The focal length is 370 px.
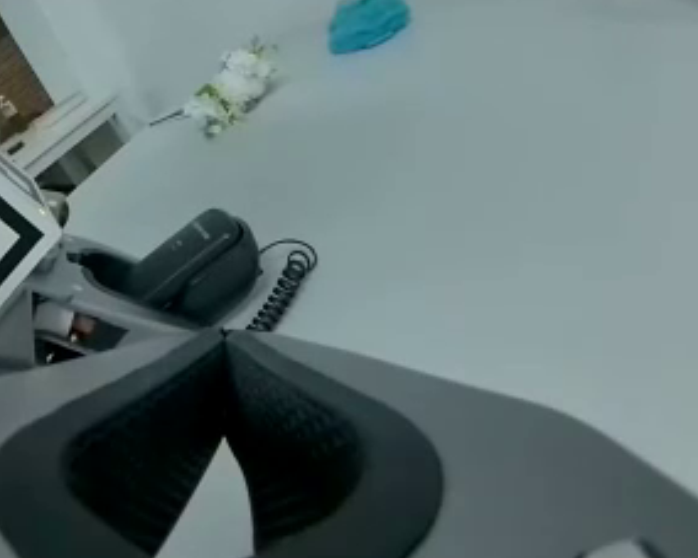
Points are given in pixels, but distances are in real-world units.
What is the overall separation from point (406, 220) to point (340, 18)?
0.553 metres

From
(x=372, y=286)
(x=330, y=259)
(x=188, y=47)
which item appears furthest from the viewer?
(x=188, y=47)

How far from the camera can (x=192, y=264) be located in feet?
0.715

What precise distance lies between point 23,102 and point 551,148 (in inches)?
106.58

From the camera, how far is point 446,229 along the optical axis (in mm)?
267

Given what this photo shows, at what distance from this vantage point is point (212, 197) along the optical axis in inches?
15.10

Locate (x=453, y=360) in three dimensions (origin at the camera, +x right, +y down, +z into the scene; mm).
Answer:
(55, 43, 211)

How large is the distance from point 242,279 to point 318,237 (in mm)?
79

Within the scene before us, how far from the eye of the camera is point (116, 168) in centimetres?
53.1

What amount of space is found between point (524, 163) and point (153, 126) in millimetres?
656

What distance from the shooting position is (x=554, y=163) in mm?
271

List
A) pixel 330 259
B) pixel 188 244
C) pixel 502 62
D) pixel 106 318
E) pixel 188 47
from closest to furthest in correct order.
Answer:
1. pixel 106 318
2. pixel 188 244
3. pixel 330 259
4. pixel 502 62
5. pixel 188 47

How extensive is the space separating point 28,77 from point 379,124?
7.526ft

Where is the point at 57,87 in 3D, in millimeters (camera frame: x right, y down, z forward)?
(-1272, -795, 1152)

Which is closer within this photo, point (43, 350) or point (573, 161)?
point (43, 350)

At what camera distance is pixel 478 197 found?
0.276m

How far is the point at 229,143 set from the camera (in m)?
0.459

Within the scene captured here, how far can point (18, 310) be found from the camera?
0.137 m

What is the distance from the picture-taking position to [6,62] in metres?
1.334

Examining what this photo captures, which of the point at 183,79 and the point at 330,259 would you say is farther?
the point at 183,79

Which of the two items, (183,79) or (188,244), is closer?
(188,244)

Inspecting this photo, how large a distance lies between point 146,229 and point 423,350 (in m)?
0.323

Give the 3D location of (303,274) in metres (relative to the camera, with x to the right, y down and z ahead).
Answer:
(-0.032, -0.003, 0.274)
